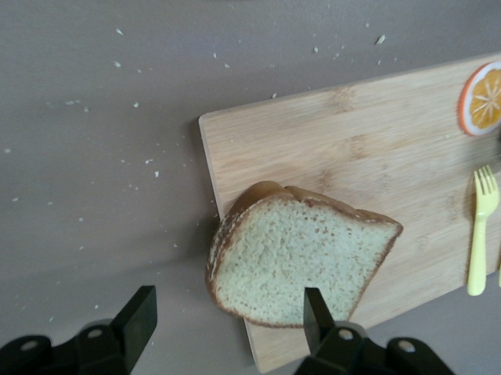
(1) Determine the displacement, expressed in the gripper frame, that brings the fingertips to the orange slice at pixel (481, 95).
Solution: right by 19.5 cm, then up by 12.5 cm, then forward by 8.9 cm
(2) For the fingers to point straight at the cutting board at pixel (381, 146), how much horizontal and vertical travel is needed?
Solution: right by 11.1 cm, then up by 8.4 cm
(3) What is the projected distance from the fingertips to the bread slice at pixel (284, 240) along the approach direction?
Solution: approximately 5.0 cm
(4) How much farther forward along the gripper's pointing direction is the cutting board than the fingertips?
Solution: approximately 7.7 cm
(5) Is the gripper lined up with the bread slice at pixel (284, 240) to within 2 cm? (Y/N)
Solution: N
